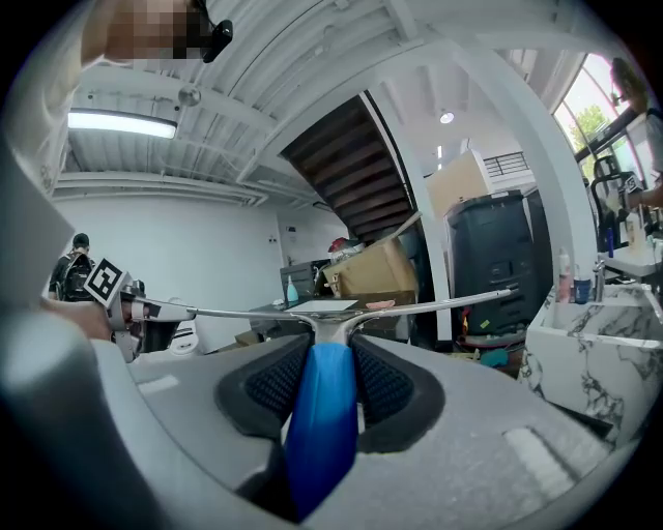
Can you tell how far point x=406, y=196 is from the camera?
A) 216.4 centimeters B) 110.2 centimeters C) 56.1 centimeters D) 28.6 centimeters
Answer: A) 216.4 centimeters
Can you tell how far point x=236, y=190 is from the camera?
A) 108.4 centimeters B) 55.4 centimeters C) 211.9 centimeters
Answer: C) 211.9 centimeters
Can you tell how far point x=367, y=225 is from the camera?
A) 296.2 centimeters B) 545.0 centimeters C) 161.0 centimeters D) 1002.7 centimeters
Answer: A) 296.2 centimeters
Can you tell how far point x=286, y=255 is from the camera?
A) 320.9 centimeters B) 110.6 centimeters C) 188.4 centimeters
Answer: A) 320.9 centimeters
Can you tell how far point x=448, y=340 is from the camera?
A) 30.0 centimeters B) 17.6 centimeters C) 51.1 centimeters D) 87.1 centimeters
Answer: D) 87.1 centimeters
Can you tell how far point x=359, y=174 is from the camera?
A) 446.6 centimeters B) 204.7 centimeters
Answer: B) 204.7 centimeters
